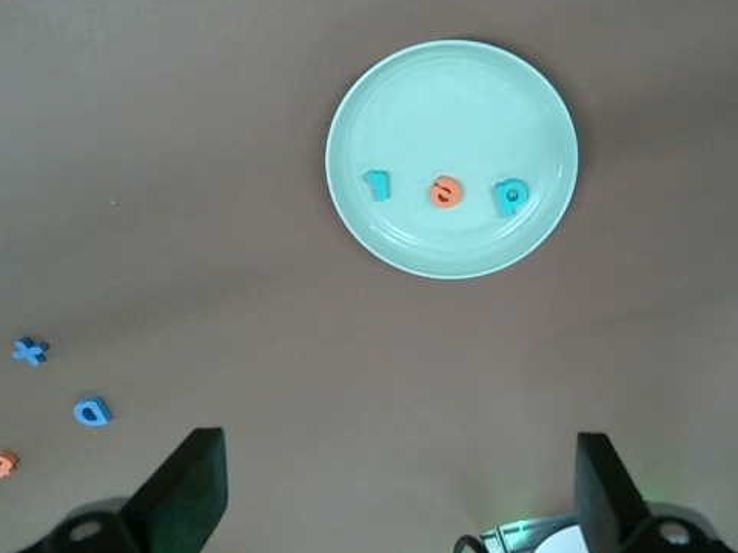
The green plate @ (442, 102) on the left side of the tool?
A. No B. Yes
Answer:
A
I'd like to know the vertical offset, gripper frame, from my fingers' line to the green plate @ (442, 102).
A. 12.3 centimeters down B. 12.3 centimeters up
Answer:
B
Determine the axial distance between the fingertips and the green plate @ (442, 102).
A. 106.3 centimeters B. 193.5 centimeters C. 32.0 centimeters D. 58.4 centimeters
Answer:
C
